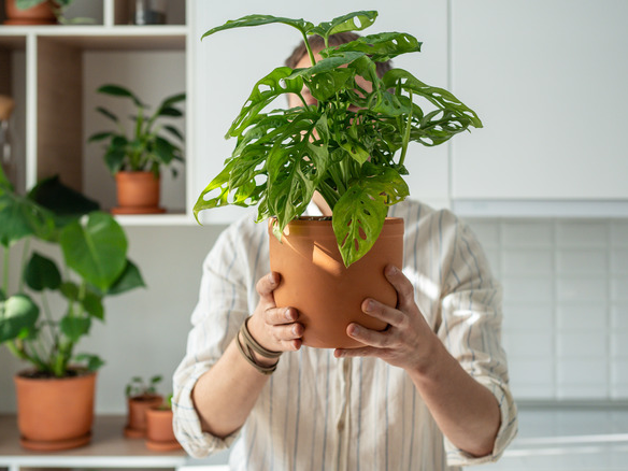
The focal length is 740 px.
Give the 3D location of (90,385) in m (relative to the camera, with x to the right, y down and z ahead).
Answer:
(-0.56, 0.38, 1.87)

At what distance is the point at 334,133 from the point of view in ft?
1.97

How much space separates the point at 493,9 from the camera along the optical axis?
5.66 feet

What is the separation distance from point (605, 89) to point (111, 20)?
120 centimetres

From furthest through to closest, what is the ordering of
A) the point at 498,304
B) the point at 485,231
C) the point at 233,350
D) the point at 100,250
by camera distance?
the point at 485,231 → the point at 100,250 → the point at 498,304 → the point at 233,350

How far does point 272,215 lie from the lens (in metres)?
0.65

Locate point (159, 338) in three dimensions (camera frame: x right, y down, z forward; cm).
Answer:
(-46, 30, 219)

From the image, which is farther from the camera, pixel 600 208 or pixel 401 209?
pixel 600 208

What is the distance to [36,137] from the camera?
183 cm

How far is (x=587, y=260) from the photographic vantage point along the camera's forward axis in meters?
2.10

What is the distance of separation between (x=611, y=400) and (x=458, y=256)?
1209 millimetres

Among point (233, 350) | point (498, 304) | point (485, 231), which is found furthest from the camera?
point (485, 231)

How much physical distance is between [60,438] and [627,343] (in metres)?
1.56

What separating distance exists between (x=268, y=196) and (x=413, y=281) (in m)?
0.62

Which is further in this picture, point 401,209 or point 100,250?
point 100,250

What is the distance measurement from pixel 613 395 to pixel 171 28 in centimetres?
157

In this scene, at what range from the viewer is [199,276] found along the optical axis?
2180mm

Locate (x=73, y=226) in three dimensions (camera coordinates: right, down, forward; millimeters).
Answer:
(-558, -21, 1724)

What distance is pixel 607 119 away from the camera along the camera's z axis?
5.68 feet

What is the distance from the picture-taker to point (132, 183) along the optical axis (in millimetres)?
1863

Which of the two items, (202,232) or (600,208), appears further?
(202,232)

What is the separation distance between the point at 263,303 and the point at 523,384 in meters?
1.56

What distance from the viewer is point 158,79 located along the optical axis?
2.13m
